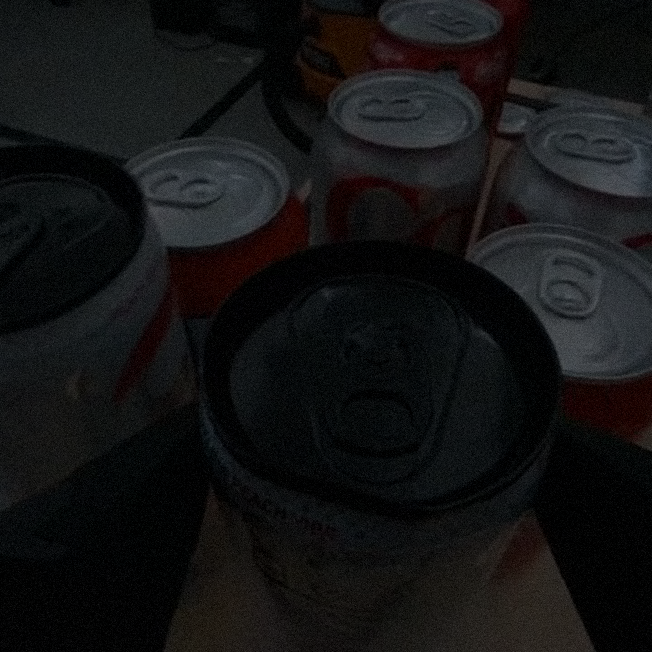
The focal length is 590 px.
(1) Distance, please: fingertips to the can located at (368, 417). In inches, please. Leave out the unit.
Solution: 1.0
